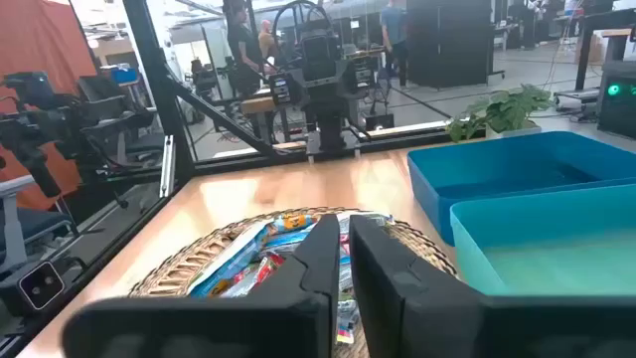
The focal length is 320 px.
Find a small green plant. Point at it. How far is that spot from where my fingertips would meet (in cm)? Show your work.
Where the fingertips would meet: at (352, 234), depth ~ 10.9 cm
Small green plant: at (500, 110), depth ~ 53.4 cm
Forward = object depth - fingertip depth = 53.4 - 10.9 = 42.5 cm
Right of the fingertips ~ 28.9 cm
Down from the fingertips ~ -13.2 cm
Distance = sqrt(forward**2 + right**2 + down**2) = sqrt(42.5**2 + 28.9**2 + (-13.2)**2) = 53.1 cm
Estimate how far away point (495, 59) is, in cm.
501.4
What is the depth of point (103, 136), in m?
0.797
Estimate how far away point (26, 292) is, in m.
0.351
